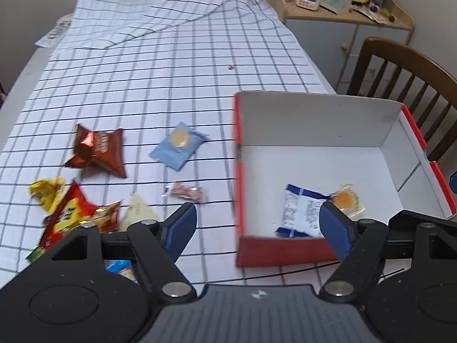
[request] If the photo were rotated a quarter turn counterclockwise, would the red-and-white box at (x=317, y=142) end up nearer the top or bottom?
[reply] top
[request] If this photo were rotated a full 360 degrees, would the brown metallic foil packet at (x=99, y=147) end up to the left or right of the light blue packet at (x=184, y=140)?
[reply] left
[request] If you cut out the light blue packet at (x=184, y=140) and the brown metallic foil packet at (x=99, y=147) and pasted them in a row keeping their left-to-right order, which would be leftmost, the brown metallic foil packet at (x=99, y=147) or the light blue packet at (x=184, y=140)?
[reply] the brown metallic foil packet
